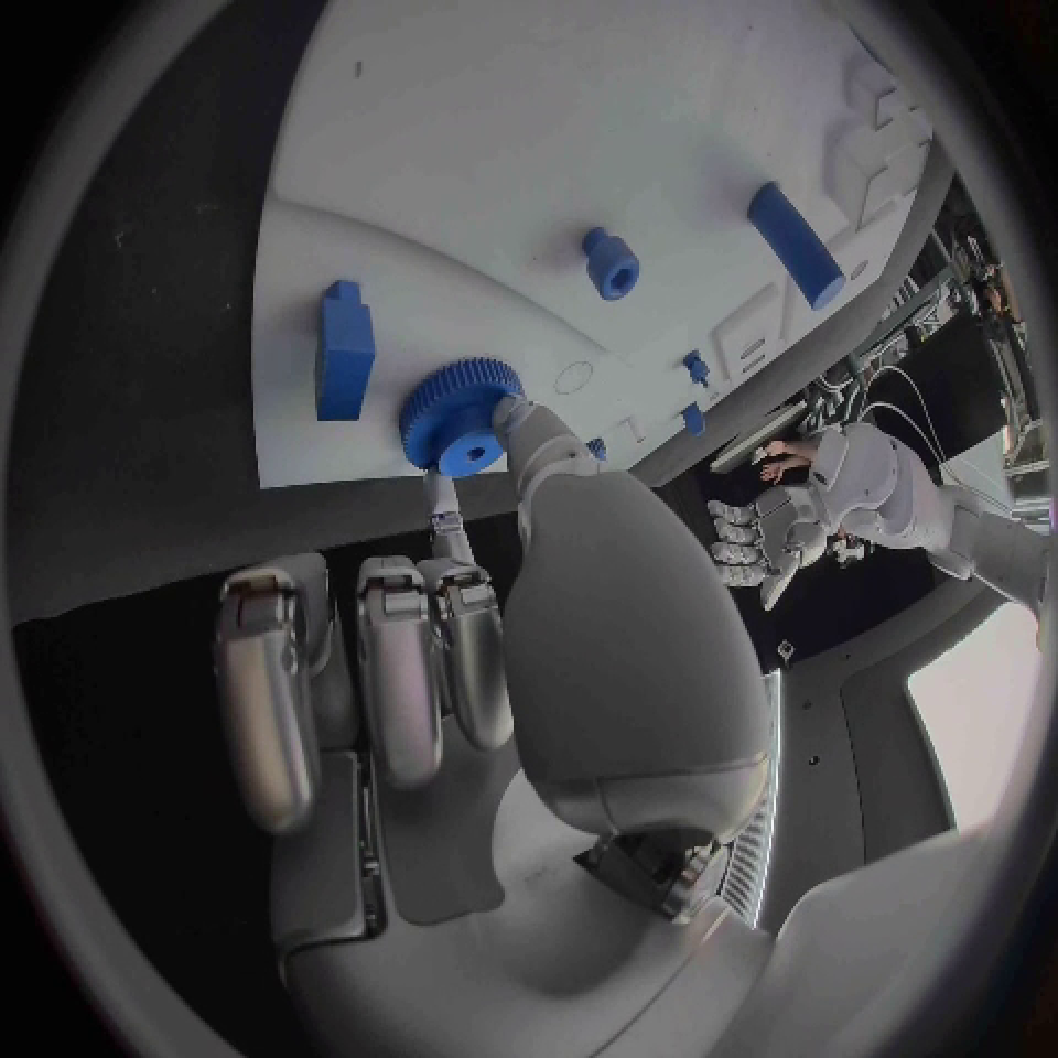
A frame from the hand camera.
I'm trying to tell which is farther from the camera, the gear at pixel (457, 413) or the blue block at pixel (340, 347). Reply in plain English. That's the gear.
wondering how long the blue block at pixel (340, 347) is
Reply in plain English. About 0.032 m.
In three-dimensional space, how far apart are the gear at pixel (457, 413) and the blue block at pixel (340, 347)? Reply in plain English. My estimate is 0.066 m.
